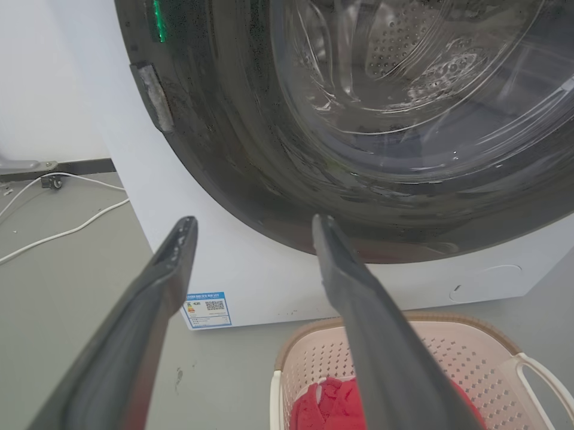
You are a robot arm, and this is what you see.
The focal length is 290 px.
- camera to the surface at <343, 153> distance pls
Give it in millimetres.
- about 308mm
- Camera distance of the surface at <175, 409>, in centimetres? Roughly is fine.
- about 46cm
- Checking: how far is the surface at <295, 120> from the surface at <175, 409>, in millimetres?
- about 478mm
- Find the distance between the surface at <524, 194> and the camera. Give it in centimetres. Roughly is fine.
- about 33cm
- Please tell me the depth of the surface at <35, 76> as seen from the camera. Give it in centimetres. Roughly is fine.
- about 73cm
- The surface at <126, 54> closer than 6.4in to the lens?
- nope
